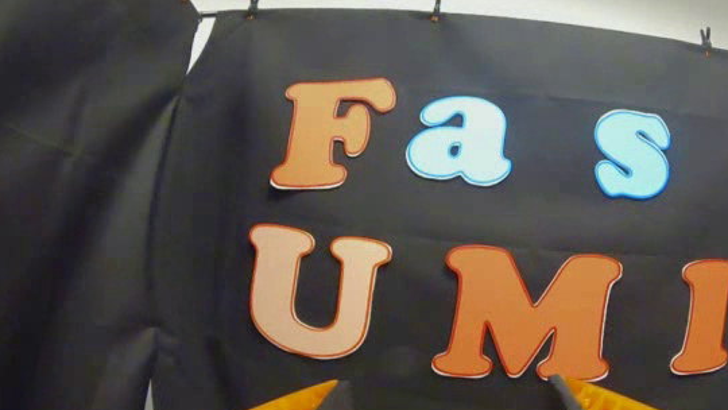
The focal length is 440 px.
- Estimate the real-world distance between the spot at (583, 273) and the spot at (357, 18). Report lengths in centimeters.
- roughly 88.7 cm
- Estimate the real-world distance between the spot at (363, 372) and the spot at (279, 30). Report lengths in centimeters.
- roughly 95.6 cm
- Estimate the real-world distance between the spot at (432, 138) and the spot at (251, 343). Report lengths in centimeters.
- roughly 64.2 cm
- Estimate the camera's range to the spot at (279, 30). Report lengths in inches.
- roughly 41.3 in
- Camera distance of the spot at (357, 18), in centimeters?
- roughly 103.3 cm
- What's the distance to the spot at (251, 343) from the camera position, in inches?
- roughly 34.6 in
